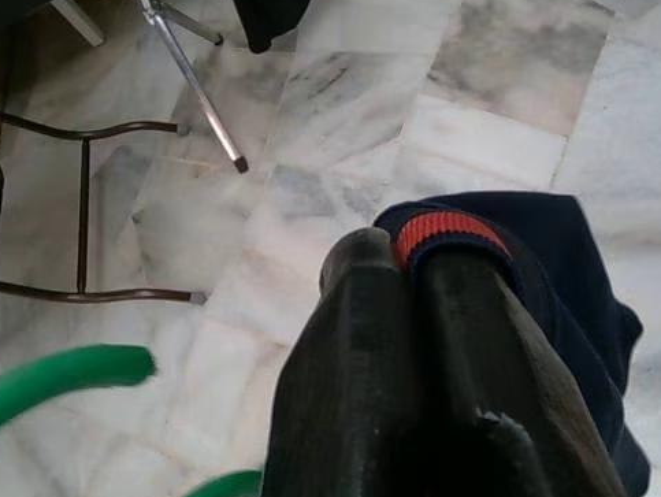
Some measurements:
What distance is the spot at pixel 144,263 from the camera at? 116.5 centimeters.
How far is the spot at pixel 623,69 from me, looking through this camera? 96.3 centimeters.
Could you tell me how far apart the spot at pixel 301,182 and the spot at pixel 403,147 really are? 21.1 centimeters.
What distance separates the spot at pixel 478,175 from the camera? 97.5 centimeters.
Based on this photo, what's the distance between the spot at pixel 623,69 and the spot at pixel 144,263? 98.9 centimeters.
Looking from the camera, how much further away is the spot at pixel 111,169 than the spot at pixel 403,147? 27.1 centimeters.
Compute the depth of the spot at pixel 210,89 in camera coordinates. 132.1 centimeters.
